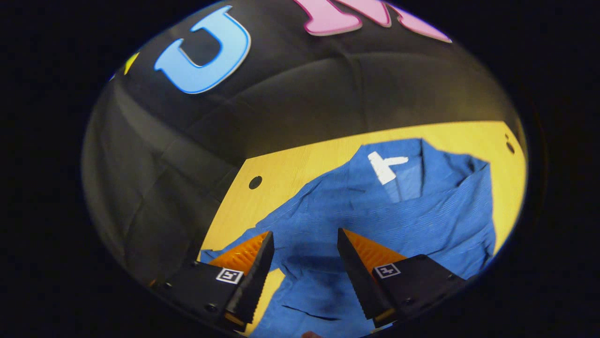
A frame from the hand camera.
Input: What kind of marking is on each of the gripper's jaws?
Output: A black and white square marker
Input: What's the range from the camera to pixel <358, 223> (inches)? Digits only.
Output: 8.7
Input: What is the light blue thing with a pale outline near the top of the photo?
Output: It is a large decorative letter U.
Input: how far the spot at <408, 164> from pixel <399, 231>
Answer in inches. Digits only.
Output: 6.3
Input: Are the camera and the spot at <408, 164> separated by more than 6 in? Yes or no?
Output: yes
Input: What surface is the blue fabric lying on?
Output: A light wooden tabletop
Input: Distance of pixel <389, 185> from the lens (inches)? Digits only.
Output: 9.7
